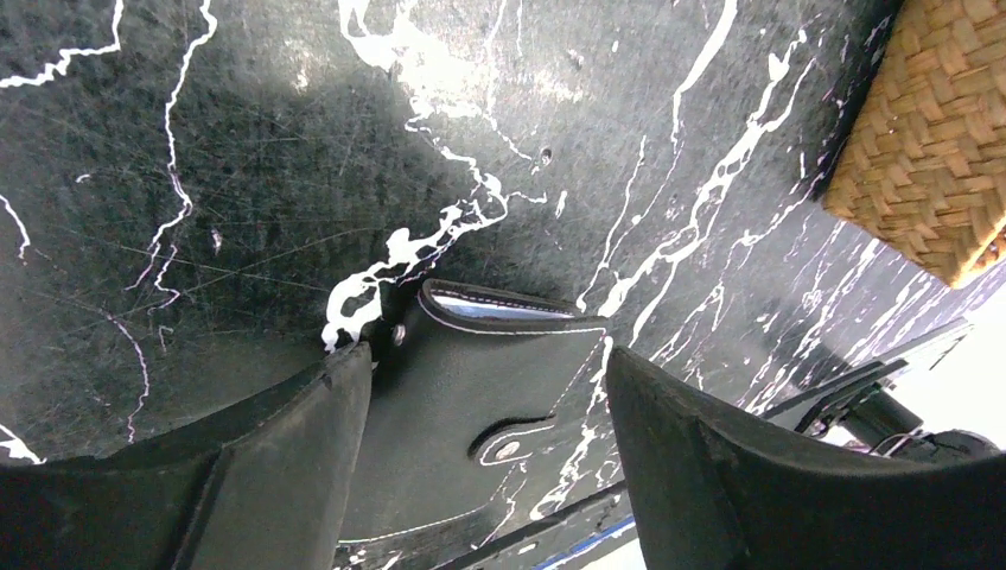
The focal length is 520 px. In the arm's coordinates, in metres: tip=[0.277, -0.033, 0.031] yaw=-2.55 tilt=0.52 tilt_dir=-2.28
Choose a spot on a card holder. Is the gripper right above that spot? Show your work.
Card holder: at (494, 350)
Spot straight below the gripper: (485, 350)
Offset right in the image: about 0.000 m
Offset up in the image: about 0.005 m
Image right, in the arm's axes = (cos(yaw), sin(yaw)) = (cos(-2.55), sin(-2.55)) = (-0.830, -0.558)
Image up, in the arm's axes = (-sin(yaw), cos(yaw)) = (0.558, -0.830)
Move = offset right * image right + offset up * image up = 0.000 * (-0.830, -0.558) + 0.005 * (0.558, -0.830) = (0.003, -0.004) m
New position = tip + move = (0.277, -0.033) + (0.003, -0.004) = (0.280, -0.037) m
Length of the move = sqrt(0.003^2 + (-0.004)^2) = 0.005 m
Lined up (within 0.02 m)? 0.005 < 0.02, so yes
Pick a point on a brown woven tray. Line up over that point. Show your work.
Brown woven tray: at (916, 189)
Spot straight below the gripper: (485, 350)
Offset right in the image: about 0.168 m
Offset up in the image: about 0.017 m
Image right, in the arm's axes = (cos(yaw), sin(yaw)) = (cos(-2.55), sin(-2.55)) = (-0.830, -0.558)
Image up, in the arm's axes = (-sin(yaw), cos(yaw)) = (0.558, -0.830)
Move = offset right * image right + offset up * image up = 0.168 * (-0.830, -0.558) + 0.017 * (0.558, -0.830) = (-0.130, -0.108) m
New position = tip + move = (0.277, -0.033) + (-0.130, -0.108) = (0.147, -0.141) m
Length of the move = sqrt((-0.130)^2 + (-0.108)^2) = 0.169 m
Already lined up (within 0.02 m)? 0.169 >= 0.02, so no
